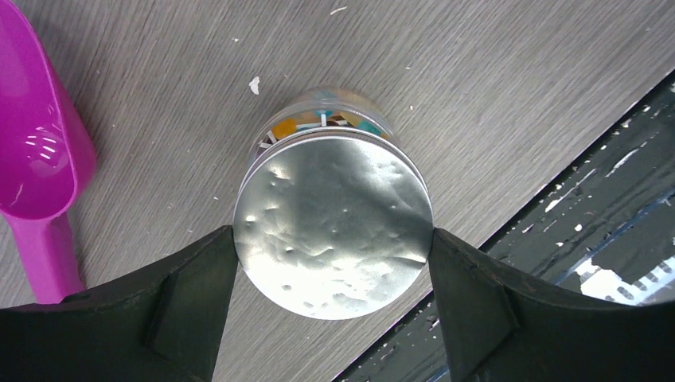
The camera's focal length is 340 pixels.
Please tell me the depth of the point at 465,237 as seen from the camera. I need it in centimetres. Round it. Don't use digits.

twenty-five centimetres

Taking the point at 439,42 as the closer one, how much farther is the point at 643,298 in centimetres? Round it. Don't use digits.

seven centimetres

What distance separates the point at 346,140 from the camera in centimetres? Round it. Don't use digits.

twelve centimetres

Let me know the depth of the point at 132,350. I need it in centimetres. Round it. Don't use digits.

seven centimetres

Find the depth of the point at 221,148. I need it in centimetres. Round it. Don't use digits.

twenty-three centimetres

Straight-line distance, the point at 465,237 to the point at 70,16 in centimetres? Round it. Don't use digits.

twenty-nine centimetres

How far off is the point at 70,16 from whoever took this picture in centimetres? Round it. Don't use digits.

twenty centimetres

